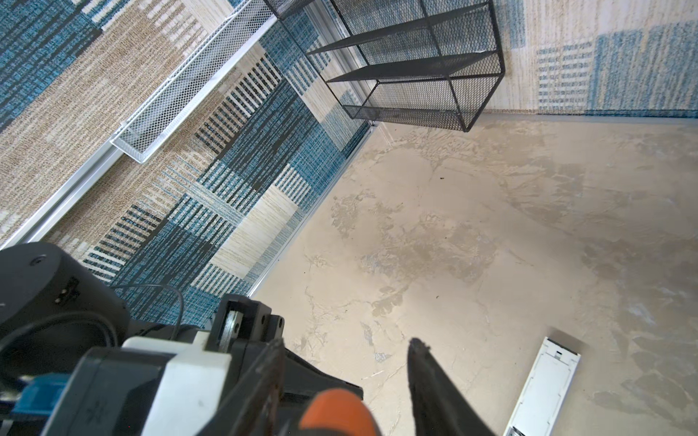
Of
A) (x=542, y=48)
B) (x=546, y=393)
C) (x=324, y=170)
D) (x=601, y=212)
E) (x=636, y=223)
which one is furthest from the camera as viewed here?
(x=324, y=170)

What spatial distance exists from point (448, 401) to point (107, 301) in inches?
7.58

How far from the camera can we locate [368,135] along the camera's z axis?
73.6cm

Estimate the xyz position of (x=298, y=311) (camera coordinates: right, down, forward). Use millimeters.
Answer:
(-97, 188, 513)

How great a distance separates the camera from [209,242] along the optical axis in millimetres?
626

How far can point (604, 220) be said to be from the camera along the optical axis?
305 millimetres

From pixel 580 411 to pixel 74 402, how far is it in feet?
1.23

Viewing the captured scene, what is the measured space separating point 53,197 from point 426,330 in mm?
655

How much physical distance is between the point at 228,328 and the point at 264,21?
1.906ft

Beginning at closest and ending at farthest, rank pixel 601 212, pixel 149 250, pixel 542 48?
pixel 601 212 → pixel 542 48 → pixel 149 250

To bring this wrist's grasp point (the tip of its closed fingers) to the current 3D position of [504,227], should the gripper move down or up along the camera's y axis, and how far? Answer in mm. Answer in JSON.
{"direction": "up", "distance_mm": 32}

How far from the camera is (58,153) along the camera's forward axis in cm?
43.5

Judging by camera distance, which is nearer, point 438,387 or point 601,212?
point 438,387

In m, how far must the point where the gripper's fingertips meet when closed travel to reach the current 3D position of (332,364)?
0.36

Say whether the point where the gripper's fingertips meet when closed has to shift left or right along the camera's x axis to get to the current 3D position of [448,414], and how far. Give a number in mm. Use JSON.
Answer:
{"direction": "right", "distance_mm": 27}

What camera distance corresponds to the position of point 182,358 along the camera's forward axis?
87 mm

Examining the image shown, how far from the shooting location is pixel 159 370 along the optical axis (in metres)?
0.08

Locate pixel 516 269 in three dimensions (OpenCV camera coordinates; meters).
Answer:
(0.231, 0.069, 0.332)

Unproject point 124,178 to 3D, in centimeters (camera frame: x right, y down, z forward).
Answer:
(-44.8, -6.9, 49.7)

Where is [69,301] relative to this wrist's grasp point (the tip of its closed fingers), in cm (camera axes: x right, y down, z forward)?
(-14.4, -0.8, 3.5)

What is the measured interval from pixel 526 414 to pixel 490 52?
0.45 meters

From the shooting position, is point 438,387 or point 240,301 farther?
point 240,301

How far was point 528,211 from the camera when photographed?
360 millimetres

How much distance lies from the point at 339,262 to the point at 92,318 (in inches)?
15.98

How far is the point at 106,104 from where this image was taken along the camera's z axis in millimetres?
452

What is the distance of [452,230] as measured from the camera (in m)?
0.41
